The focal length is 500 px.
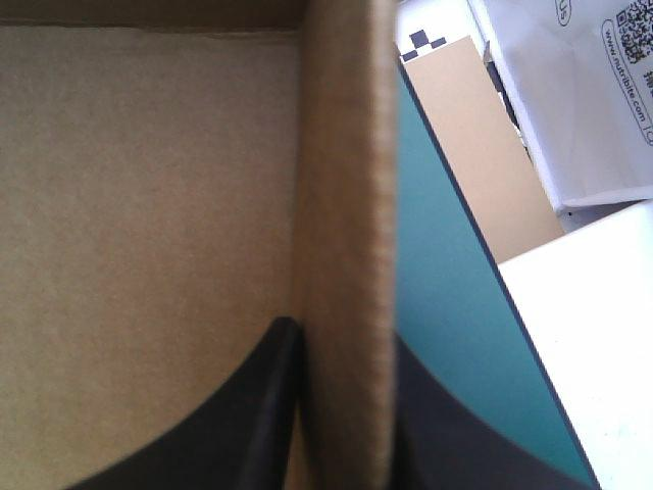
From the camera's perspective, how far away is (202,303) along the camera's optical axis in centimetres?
14.8

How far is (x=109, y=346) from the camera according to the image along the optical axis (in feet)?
0.482

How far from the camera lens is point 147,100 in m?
0.147

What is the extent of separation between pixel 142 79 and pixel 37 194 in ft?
0.146

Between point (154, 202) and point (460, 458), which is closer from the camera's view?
point (460, 458)

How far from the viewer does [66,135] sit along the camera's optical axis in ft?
0.478

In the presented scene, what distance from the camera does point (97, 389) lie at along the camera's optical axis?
147 millimetres

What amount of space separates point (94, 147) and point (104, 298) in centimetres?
4.4

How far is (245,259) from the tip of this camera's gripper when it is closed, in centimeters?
4.1

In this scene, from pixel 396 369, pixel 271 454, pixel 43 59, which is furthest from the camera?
pixel 43 59

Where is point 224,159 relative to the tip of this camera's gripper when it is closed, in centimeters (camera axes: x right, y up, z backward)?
(-3.1, 5.0, -2.5)

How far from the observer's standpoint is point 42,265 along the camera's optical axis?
14.6 cm

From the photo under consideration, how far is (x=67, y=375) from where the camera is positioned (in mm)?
146

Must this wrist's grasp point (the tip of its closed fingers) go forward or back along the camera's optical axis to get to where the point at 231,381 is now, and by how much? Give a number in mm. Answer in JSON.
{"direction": "back", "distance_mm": 33}

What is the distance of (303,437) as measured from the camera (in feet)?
0.371

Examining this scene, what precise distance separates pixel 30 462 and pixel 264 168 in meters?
0.109

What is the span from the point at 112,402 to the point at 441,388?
0.338ft

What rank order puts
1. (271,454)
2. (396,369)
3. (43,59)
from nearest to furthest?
1. (271,454)
2. (396,369)
3. (43,59)

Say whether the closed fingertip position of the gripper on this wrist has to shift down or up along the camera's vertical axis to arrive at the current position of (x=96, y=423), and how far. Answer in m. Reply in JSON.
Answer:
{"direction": "down", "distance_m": 0.026}

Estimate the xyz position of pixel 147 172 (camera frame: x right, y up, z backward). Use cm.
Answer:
(-5.2, 1.4, -14.7)

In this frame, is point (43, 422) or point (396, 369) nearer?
point (396, 369)

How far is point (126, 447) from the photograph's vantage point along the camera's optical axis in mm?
148

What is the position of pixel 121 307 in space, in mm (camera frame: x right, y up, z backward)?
(-59, -25, -147)

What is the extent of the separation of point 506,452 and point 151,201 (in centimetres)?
11.4

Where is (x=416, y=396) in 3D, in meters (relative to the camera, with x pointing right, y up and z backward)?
(0.015, -0.029, -0.085)

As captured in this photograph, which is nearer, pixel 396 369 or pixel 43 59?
pixel 396 369

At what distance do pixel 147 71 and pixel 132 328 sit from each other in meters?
0.074
